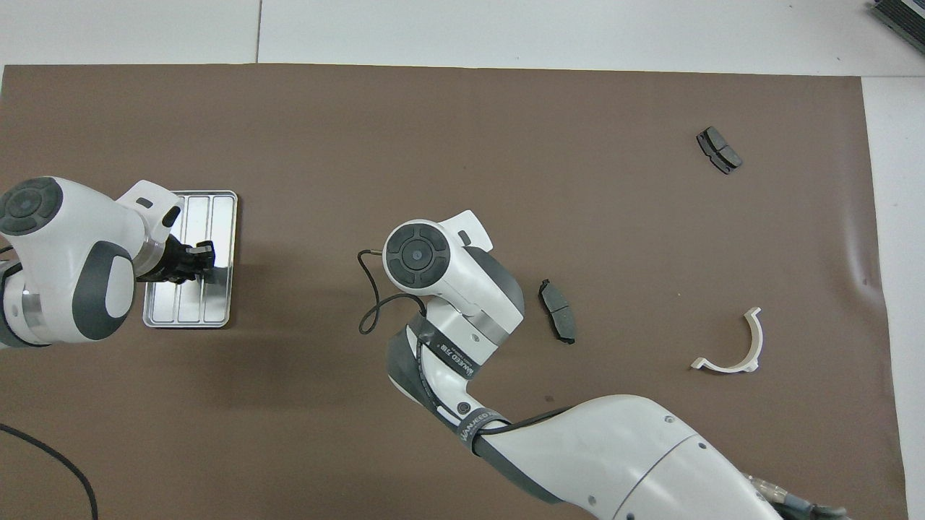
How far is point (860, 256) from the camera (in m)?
0.888
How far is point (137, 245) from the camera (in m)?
0.623
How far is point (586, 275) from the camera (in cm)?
88.3
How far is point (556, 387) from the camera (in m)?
0.853
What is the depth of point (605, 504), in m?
0.403
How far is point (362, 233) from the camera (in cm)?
88.7
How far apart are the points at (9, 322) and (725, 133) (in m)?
1.081
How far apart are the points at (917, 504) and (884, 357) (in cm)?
24.2
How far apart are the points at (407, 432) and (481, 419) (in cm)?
39.1
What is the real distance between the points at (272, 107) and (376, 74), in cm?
20.2
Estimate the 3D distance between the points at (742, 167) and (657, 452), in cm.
70.0
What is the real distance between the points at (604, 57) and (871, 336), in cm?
68.5
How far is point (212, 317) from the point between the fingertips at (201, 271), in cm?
8.1
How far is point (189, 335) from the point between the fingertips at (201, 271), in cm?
11.1
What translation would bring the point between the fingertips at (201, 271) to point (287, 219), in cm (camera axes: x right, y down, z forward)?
13.6, -9.4, 3.2
